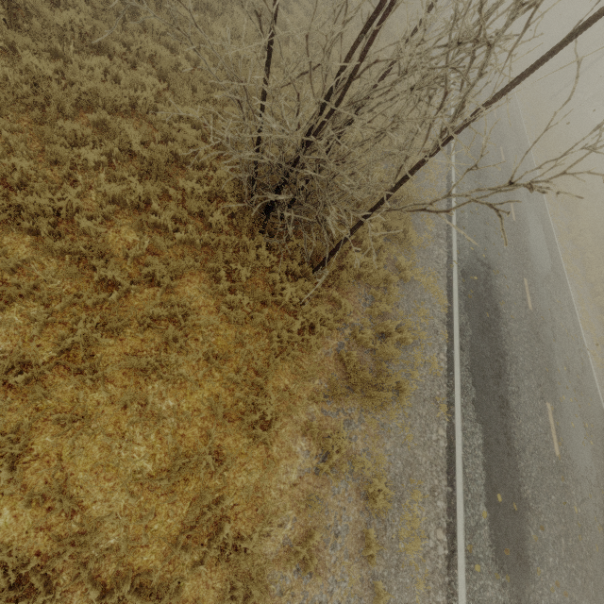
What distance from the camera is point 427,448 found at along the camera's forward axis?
22.4 feet

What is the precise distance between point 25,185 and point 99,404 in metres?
4.14

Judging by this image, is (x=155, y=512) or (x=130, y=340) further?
(x=130, y=340)

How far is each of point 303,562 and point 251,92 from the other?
11142mm

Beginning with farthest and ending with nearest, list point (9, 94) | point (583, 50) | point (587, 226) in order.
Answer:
point (583, 50), point (587, 226), point (9, 94)

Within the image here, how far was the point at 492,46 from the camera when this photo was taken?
324 cm

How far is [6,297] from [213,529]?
15.6 ft

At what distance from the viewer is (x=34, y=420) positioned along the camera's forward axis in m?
4.19

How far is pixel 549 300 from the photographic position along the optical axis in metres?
12.1

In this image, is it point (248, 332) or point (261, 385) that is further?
point (248, 332)

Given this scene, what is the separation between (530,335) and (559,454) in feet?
12.1

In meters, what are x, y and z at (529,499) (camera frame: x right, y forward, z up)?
(5.46, 7.23, -4.73)

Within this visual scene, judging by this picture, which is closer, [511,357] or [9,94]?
[9,94]

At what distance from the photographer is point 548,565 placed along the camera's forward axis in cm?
668

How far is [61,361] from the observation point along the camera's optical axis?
4461 millimetres

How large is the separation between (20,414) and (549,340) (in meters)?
14.3

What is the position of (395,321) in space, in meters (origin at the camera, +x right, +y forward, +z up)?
(2.39, 7.67, -0.49)

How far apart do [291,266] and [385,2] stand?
460 cm

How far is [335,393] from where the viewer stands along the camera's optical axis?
6105 millimetres

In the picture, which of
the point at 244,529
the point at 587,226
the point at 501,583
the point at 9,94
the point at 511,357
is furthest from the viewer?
the point at 587,226

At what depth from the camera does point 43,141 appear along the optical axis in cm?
568

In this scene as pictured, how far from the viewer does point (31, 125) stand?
5938 mm

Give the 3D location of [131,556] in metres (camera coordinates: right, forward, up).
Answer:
(-2.33, 4.13, -3.48)
